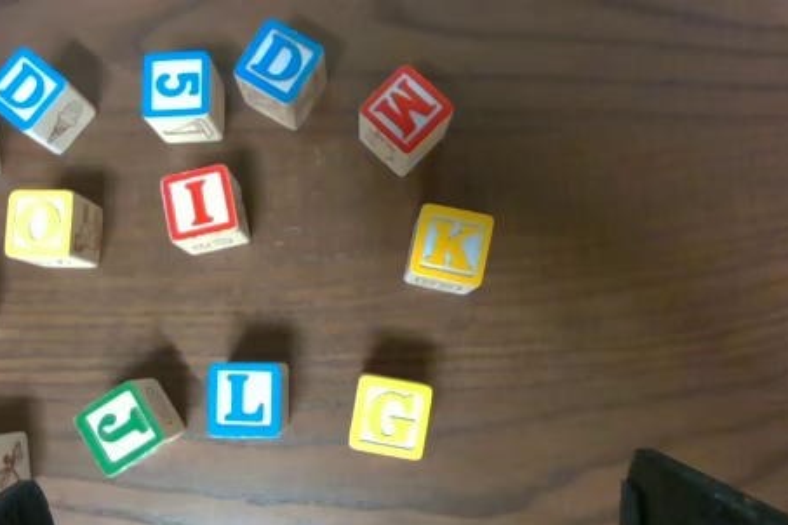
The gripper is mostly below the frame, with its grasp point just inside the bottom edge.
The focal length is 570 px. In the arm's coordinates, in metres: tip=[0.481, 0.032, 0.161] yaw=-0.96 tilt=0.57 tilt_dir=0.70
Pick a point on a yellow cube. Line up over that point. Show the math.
Yellow cube: at (392, 400)
Going straight down, the gripper lands at: (342, 437)
Error right in the picture ≈ 0.021 m
Error up in the picture ≈ 0.017 m
Picture right, in the arm's axes = (cos(yaw), sin(yaw)) = (cos(-0.96), sin(-0.96)) = (0.574, -0.819)
Picture up, in the arm's axes = (-sin(yaw), cos(yaw)) = (0.819, 0.574)
Move = error right × picture right + error up × picture up = 0.021 × (0.574, -0.819) + 0.017 × (0.819, 0.574) = (0.026, -0.007) m
New position = tip + move = (0.481, 0.032) + (0.026, -0.007) = (0.507, 0.025) m
Distance to move = √(0.026² + (-0.007)²) = 0.027 m
Lined up before the move (within 0.02 m)? 0.027 ≥ 0.02, so no
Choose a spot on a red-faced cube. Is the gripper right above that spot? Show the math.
Red-faced cube: at (207, 225)
Going straight down, the gripper lands at: (342, 437)
Error right in the picture ≈ -0.056 m
Error up in the picture ≈ 0.091 m
Picture right, in the arm's axes = (cos(yaw), sin(yaw)) = (cos(-0.96), sin(-0.96)) = (0.574, -0.819)
Picture up, in the arm's axes = (-sin(yaw), cos(yaw)) = (0.819, 0.574)
Move = error right × picture right + error up × picture up = -0.056 × (0.574, -0.819) + 0.091 × (0.819, 0.574) = (0.042, 0.098) m
New position = tip + move = (0.481, 0.032) + (0.042, 0.098) = (0.523, 0.130) m
Distance to move = √(0.042² + 0.098²) = 0.107 m
Lined up (within 0.02 m)? 0.107 ≥ 0.02, so no
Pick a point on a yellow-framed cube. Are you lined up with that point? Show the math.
Yellow-framed cube: at (53, 232)
Going straight down, the gripper lands at: (342, 437)
Error right in the picture ≈ -0.125 m
Error up in the picture ≈ 0.089 m
Picture right, in the arm's axes = (cos(yaw), sin(yaw)) = (cos(-0.96), sin(-0.96)) = (0.574, -0.819)
Picture up, in the arm's axes = (-sin(yaw), cos(yaw)) = (0.819, 0.574)
Move = error right × picture right + error up × picture up = -0.125 × (0.574, -0.819) + 0.089 × (0.819, 0.574) = (0.001, 0.153) m
New position = tip + move = (0.481, 0.032) + (0.001, 0.153) = (0.482, 0.185) m
Distance to move = √(0.001² + 0.153²) = 0.153 m
Lined up (within 0.02 m)? 0.153 ≥ 0.02, so no
